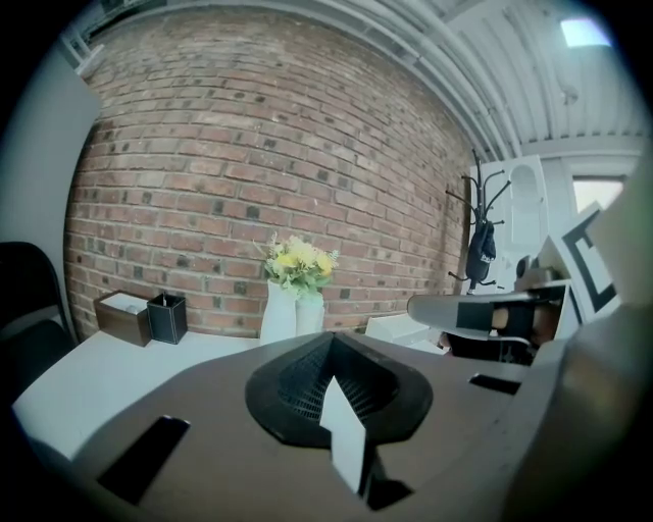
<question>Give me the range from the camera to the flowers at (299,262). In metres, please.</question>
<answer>The flowers at (299,262) sits about 0.321 m away.</answer>
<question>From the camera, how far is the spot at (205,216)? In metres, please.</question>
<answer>About 0.369 m.</answer>
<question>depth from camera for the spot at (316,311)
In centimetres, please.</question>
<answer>Around 43.6 cm.</answer>
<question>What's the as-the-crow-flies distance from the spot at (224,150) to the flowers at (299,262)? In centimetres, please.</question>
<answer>approx 42.6 cm</answer>
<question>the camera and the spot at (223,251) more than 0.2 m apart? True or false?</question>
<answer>true</answer>
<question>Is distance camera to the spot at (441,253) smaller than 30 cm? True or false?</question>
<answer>false</answer>
